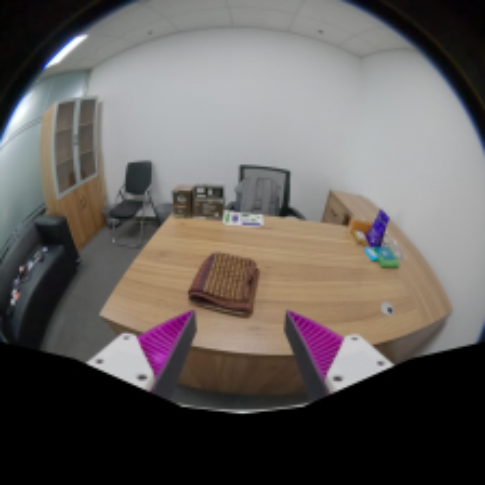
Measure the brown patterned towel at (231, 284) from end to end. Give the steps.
True span: about 16.7 cm
Opposite edges: (196, 277), (253, 289)
Apparent span = sqrt((253 - 196)^2 + (289 - 277)^2) = 58 px
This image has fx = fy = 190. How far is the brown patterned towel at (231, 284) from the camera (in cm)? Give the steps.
Depth = focal length * true span / apparent span = 190 * 16.7 / 58 = 54.7 cm
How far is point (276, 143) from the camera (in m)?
1.72
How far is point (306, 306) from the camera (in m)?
0.52
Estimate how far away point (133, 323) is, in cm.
40.8
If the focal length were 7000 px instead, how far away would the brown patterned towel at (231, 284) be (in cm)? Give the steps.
Depth = focal length * true span / apparent span = 7000 * 16.7 / 58 = 2015.5 cm
